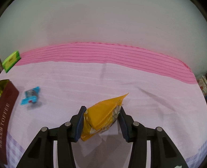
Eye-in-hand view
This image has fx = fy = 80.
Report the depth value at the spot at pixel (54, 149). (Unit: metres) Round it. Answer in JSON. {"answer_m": 0.08}
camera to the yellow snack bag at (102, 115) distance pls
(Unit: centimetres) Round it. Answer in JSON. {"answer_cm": 8}
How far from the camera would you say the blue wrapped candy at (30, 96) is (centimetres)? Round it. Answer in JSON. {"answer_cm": 11}
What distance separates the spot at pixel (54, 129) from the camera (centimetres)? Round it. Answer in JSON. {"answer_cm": 7}
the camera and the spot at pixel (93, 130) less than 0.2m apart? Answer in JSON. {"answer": true}
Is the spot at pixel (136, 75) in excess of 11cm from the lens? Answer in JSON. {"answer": true}
